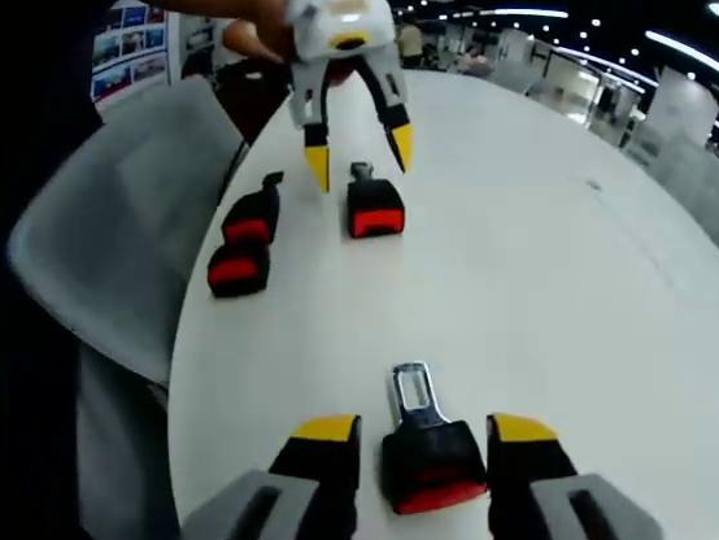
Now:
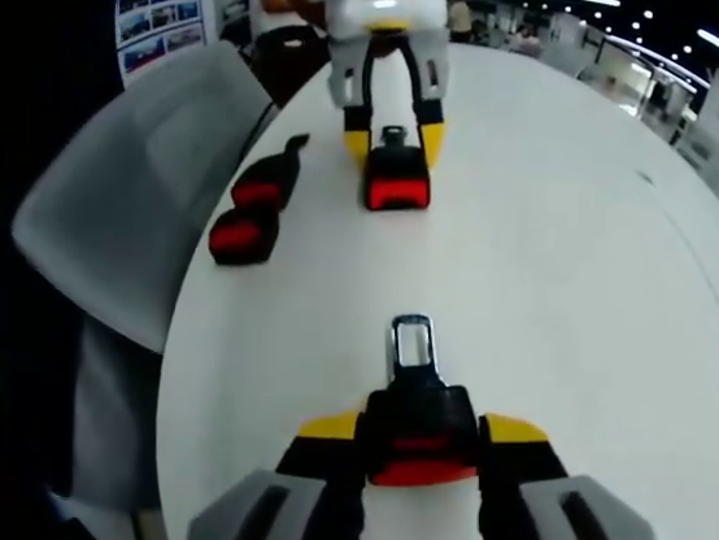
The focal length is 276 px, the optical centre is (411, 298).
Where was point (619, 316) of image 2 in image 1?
[581, 308]
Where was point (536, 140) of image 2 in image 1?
[492, 161]
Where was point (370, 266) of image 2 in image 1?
[359, 289]
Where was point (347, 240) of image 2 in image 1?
[334, 268]
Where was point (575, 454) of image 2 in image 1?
[561, 428]
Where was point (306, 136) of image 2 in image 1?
[281, 174]
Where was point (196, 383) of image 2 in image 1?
[207, 410]
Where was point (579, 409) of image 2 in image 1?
[557, 389]
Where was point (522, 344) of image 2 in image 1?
[498, 341]
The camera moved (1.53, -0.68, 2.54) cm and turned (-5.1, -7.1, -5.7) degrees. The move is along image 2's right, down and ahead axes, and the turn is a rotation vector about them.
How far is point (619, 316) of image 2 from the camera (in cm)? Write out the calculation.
Same point in image 1: (581, 308)
Lens distortion: too large to triangulate
Depth by eye ≈ 17.2 cm
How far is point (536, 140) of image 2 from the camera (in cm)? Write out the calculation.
Same point in image 1: (492, 161)
Lens distortion: too large to triangulate
Depth by eye ≈ 31.0 cm
